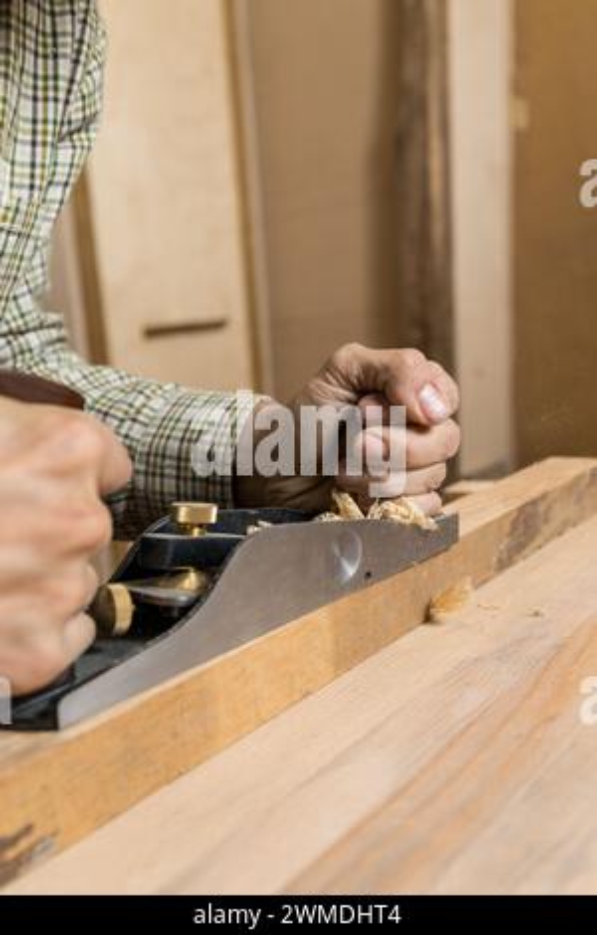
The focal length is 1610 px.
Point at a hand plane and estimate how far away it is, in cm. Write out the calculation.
Position in the image: (217, 595)
Opposite edges: (14, 699), (456, 516)
Apparent size = √((456 − 14)² + (699 − 516)²) = 478 px
Actual size ≈ 25.0 cm
Depth = focal length × actual size / apparent size = 1610 × 25.0 / 478 = 84.2 cm
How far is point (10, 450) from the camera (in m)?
0.712
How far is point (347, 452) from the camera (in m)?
1.046
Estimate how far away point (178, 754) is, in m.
0.760
